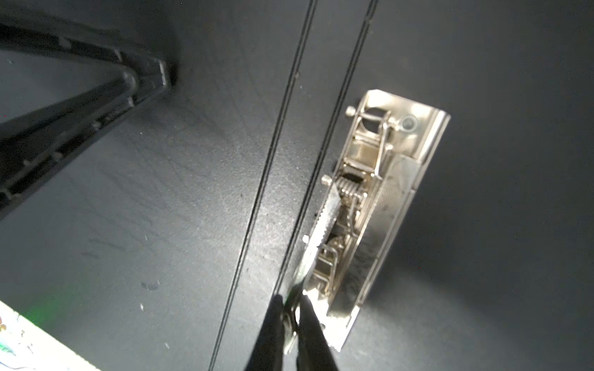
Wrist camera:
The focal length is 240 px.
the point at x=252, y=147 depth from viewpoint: 100 mm.
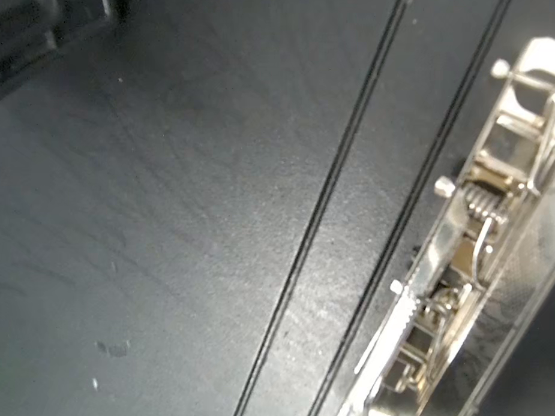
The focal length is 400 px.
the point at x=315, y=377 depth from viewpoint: 110 mm.
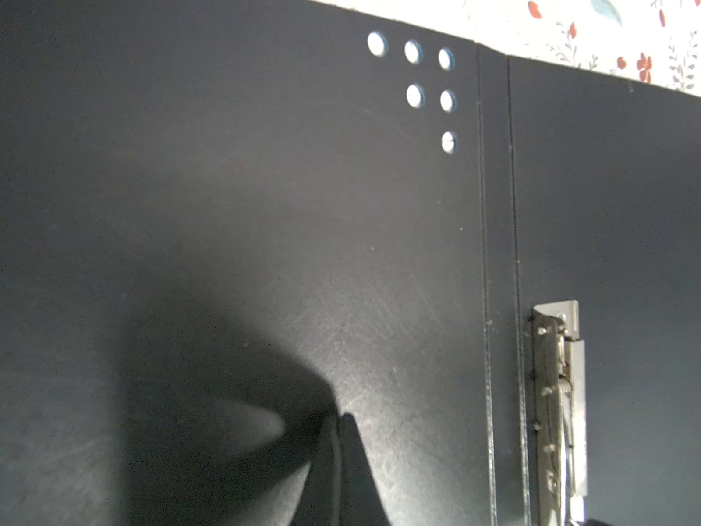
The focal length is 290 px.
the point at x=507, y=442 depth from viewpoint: 129 mm.
